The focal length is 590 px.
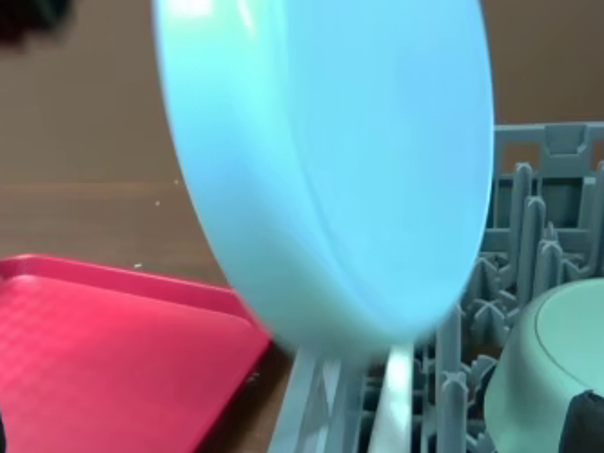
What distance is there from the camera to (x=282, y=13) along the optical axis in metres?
0.131

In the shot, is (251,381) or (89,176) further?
(89,176)

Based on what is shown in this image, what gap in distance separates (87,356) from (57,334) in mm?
44

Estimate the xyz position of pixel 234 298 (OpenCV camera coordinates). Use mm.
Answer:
(-50, 53, 439)

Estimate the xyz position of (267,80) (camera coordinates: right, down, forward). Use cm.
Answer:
(-0.8, -3.2, 12.9)

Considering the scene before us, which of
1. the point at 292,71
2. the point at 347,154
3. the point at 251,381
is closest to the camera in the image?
the point at 292,71

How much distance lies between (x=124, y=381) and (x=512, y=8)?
45.3 centimetres

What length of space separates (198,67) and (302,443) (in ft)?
0.461

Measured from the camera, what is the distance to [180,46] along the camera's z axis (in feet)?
0.426

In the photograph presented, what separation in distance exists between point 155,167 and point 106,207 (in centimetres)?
8.0

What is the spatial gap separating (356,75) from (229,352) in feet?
0.904

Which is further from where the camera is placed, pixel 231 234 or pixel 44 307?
pixel 44 307

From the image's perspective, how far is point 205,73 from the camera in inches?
5.07

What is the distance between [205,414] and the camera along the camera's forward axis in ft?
1.156

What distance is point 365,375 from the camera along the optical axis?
1.142 feet

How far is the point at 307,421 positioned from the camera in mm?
218

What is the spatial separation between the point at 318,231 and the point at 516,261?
325mm

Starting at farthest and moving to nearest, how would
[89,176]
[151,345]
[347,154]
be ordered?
[89,176] > [151,345] > [347,154]

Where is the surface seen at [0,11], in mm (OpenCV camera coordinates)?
(-82, -59, 155)

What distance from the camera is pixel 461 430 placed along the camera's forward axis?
0.792 ft

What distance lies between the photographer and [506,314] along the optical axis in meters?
0.376

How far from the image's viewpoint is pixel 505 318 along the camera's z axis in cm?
36.1

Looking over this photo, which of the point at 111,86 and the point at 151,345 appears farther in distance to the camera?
the point at 111,86
